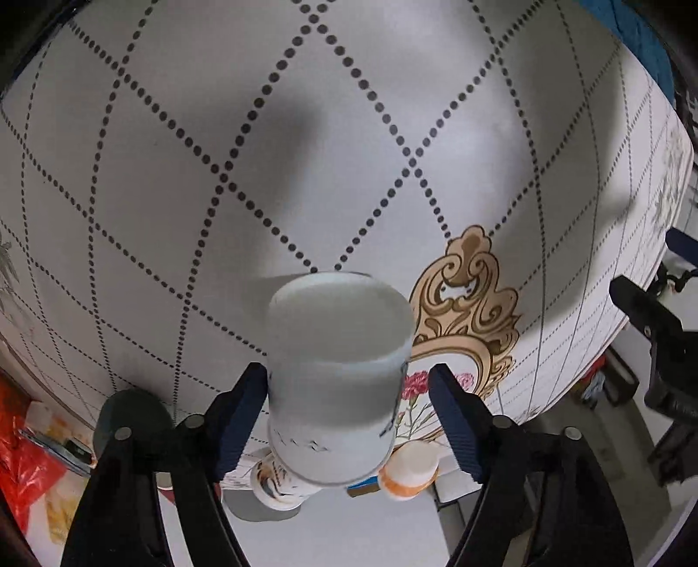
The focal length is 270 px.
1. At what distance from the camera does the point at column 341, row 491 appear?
Roughly 105.5 centimeters.
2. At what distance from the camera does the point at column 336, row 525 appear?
Roughly 92.9 centimeters.
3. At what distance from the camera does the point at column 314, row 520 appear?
Roughly 94.6 centimeters.
